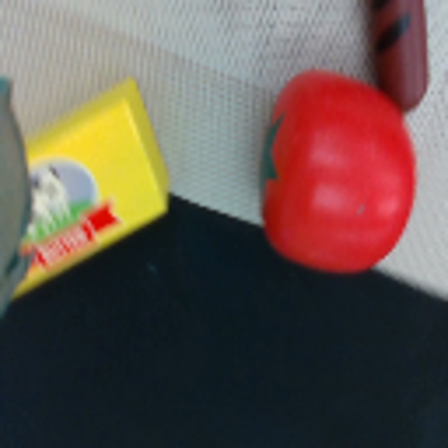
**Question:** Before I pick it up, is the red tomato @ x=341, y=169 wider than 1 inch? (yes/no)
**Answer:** Yes

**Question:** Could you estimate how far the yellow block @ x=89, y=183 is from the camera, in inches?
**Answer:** 6.5 inches

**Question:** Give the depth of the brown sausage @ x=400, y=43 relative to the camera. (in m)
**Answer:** 0.156 meters

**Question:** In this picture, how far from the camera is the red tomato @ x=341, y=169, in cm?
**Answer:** 14.5 centimeters

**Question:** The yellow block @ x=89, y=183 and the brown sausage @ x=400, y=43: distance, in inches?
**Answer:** 4.8 inches

